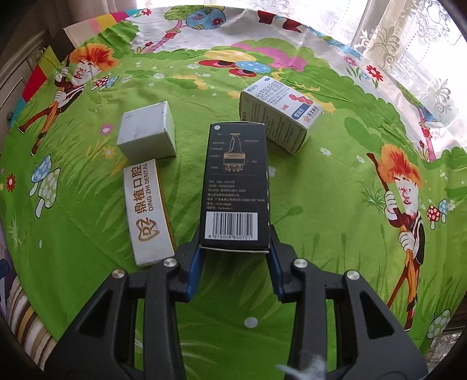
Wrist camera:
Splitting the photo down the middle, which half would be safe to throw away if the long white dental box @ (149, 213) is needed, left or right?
Right
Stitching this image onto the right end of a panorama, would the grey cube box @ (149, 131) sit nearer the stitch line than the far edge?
Yes
